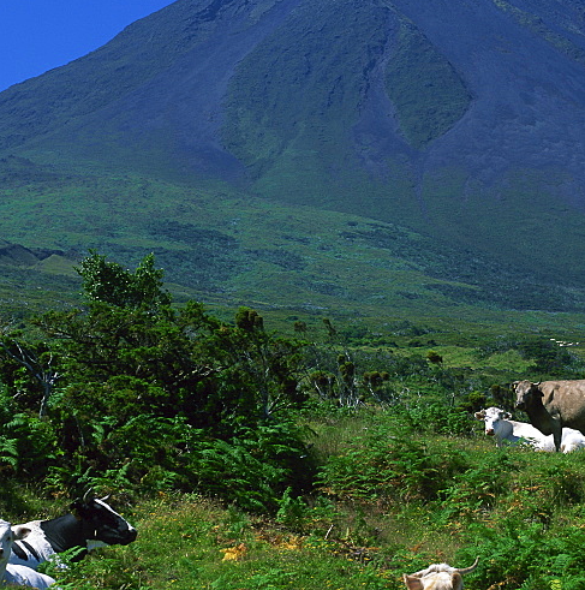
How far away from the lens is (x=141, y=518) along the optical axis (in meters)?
15.2

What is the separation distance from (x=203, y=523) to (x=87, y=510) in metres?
1.81

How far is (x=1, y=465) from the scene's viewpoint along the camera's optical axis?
16433mm

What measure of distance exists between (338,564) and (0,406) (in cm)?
714

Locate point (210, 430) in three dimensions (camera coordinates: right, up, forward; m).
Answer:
(-1.51, -2.52, 18.66)

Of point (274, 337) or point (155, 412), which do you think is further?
point (274, 337)

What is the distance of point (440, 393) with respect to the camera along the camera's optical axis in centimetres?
4152

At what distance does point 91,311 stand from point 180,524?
289 inches

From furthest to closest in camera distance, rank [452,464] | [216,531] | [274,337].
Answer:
1. [274,337]
2. [452,464]
3. [216,531]

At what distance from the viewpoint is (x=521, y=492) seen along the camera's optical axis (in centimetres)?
1622

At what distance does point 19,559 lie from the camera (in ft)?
42.2

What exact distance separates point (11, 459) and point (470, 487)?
7.47 m

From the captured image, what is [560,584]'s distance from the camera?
1144 cm

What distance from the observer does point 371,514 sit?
54.6 ft

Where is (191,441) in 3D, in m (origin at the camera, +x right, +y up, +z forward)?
(-1.77, -2.59, 17.77)

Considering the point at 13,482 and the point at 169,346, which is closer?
the point at 13,482

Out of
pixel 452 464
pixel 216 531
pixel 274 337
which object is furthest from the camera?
pixel 274 337

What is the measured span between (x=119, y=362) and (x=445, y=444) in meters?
6.56

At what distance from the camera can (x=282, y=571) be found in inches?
482

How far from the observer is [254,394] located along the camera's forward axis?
64.9 feet

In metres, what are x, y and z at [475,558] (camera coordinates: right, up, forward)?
(2.31, -3.34, 12.72)

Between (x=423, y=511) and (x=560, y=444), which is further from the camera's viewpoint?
(x=560, y=444)

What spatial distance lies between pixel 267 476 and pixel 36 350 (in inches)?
284
